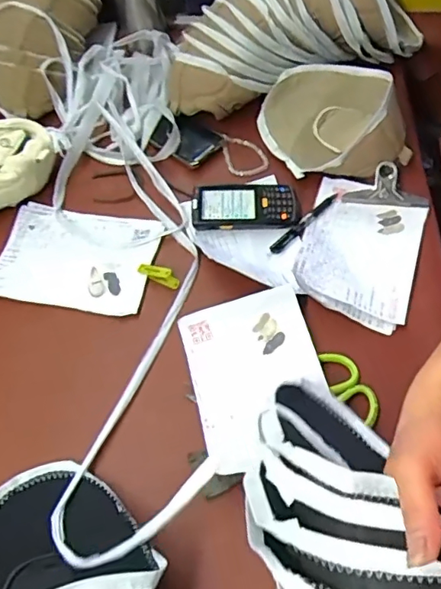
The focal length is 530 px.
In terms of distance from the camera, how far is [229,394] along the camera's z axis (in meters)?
0.612

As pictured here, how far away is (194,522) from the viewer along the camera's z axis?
1.822 ft

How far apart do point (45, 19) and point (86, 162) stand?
245 mm

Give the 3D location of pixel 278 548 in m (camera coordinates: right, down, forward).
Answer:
(0.040, 0.171, 0.378)

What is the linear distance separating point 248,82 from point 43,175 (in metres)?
0.331

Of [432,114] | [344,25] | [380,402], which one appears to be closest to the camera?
[380,402]

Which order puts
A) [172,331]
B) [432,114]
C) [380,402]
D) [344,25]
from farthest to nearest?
[432,114]
[344,25]
[172,331]
[380,402]

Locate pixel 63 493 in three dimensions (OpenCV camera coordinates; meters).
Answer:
(-0.159, 0.201, 0.574)

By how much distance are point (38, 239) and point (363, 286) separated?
0.455 meters

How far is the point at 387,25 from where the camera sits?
786mm

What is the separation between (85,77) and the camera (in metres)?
0.865

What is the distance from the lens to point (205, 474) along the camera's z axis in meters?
0.471

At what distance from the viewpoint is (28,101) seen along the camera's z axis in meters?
0.852

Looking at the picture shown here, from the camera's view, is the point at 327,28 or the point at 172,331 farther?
the point at 327,28

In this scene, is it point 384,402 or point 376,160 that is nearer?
point 384,402

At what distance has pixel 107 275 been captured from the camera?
71.9 cm

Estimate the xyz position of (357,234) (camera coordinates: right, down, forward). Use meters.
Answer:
(0.188, -0.082, 0.721)

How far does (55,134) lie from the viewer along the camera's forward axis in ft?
2.564

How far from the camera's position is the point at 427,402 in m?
0.384

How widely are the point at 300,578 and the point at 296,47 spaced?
689mm

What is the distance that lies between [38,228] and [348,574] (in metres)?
0.612

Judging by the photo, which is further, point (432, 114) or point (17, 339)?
point (432, 114)

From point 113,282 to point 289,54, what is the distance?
427mm
